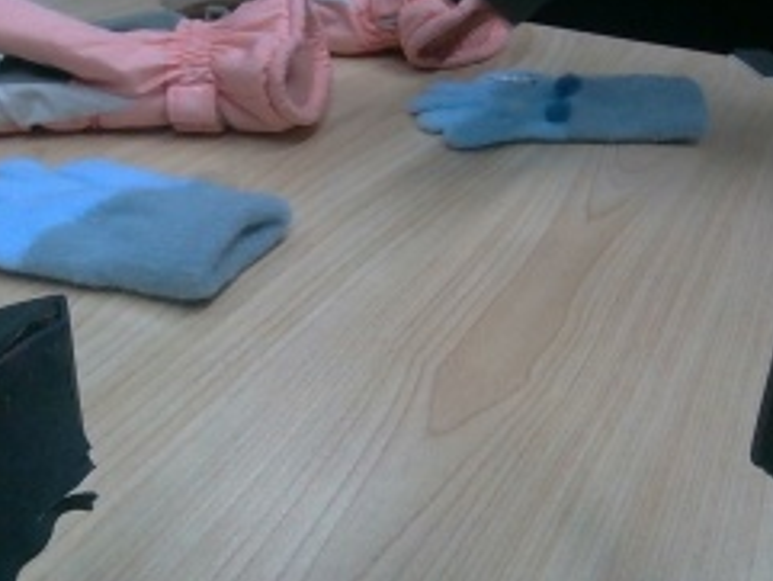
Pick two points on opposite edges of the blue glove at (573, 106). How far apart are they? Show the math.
True span ~ 13.7 cm
Endpoints: (415, 113), (703, 101)
Span in pixels = sqrt((703 - 415)**2 + (113 - 101)**2) = 288 px
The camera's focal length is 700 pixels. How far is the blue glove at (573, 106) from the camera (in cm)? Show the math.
Distance = focal length * true span / span in pixels = 700 * 13.7 / 288 = 33.3 cm
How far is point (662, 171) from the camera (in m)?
0.296
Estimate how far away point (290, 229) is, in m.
0.254
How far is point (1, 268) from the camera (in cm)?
22.6
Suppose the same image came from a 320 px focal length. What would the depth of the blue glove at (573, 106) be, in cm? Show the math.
Distance = focal length * true span / span in pixels = 320 * 13.7 / 288 = 15.2 cm
